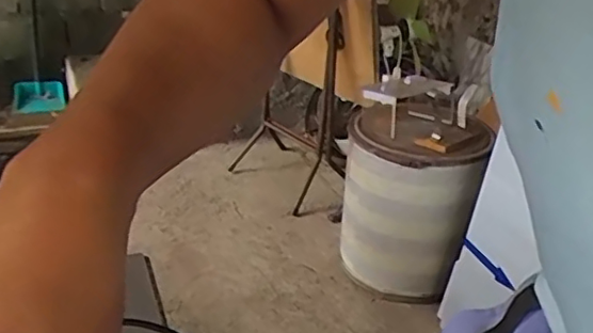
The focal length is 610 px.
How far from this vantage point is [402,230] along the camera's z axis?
1645 millimetres

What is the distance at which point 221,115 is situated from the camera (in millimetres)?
370

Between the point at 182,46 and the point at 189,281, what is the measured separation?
1.527 m

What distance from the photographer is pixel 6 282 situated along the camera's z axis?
0.707ft

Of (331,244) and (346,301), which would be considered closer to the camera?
(346,301)

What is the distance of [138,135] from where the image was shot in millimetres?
281

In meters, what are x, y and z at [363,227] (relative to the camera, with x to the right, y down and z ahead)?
(0.188, 0.173, 1.731)

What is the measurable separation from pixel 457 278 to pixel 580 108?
55.22 inches

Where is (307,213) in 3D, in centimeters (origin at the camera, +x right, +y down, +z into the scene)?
(4.0, 17.0, 219.7)

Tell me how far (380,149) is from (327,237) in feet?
1.720

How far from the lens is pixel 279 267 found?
190.5 centimetres

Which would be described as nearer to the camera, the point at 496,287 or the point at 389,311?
the point at 496,287

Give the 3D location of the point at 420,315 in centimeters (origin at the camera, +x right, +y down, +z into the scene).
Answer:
(34.5, 41.3, 170.1)

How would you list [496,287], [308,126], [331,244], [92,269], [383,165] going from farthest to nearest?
[308,126], [331,244], [383,165], [496,287], [92,269]

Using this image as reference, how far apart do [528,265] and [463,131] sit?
460mm

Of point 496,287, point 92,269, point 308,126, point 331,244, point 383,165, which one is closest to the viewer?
point 92,269

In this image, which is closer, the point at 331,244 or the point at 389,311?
the point at 389,311

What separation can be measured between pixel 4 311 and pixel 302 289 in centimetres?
162.1

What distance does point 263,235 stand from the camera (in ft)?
6.758

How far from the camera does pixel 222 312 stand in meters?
1.731

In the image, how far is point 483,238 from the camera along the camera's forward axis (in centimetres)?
148.7

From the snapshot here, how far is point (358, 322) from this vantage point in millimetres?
1687

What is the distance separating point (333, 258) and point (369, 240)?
307 millimetres
